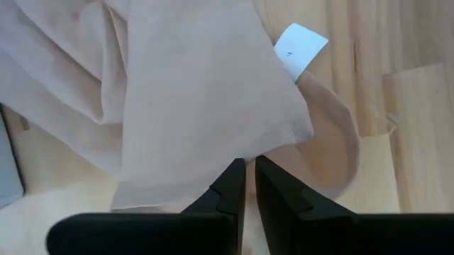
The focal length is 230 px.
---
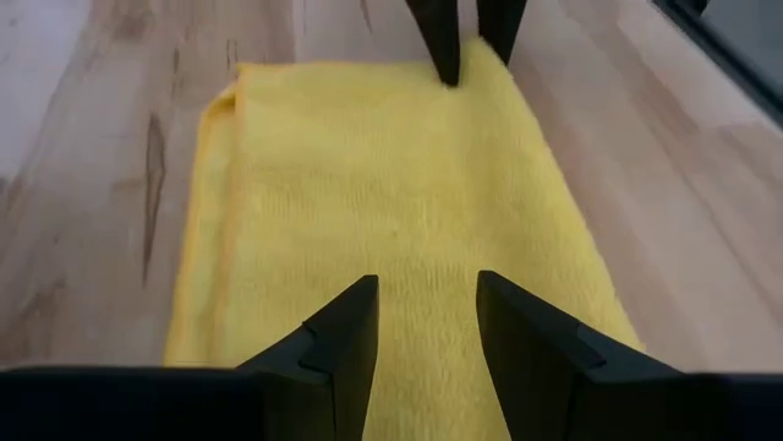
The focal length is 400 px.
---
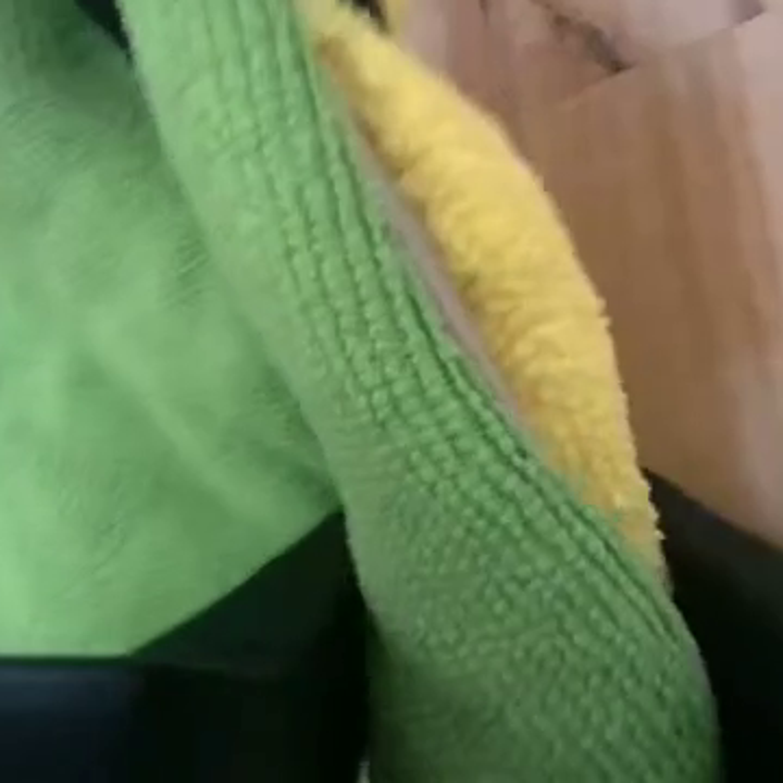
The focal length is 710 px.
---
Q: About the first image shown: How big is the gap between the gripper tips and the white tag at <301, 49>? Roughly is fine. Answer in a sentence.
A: Measured from the fingertips, the white tag at <301, 49> is 0.09m away.
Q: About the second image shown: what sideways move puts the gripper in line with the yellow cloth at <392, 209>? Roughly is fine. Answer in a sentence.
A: Seen from the wrist camera, the yellow cloth at <392, 209> is offset from the fingertips by 0.01m left.
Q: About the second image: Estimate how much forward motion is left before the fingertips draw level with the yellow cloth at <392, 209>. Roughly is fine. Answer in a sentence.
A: Along where the gripper points, the separation between its tips and the yellow cloth at <392, 209> is 0.06m.
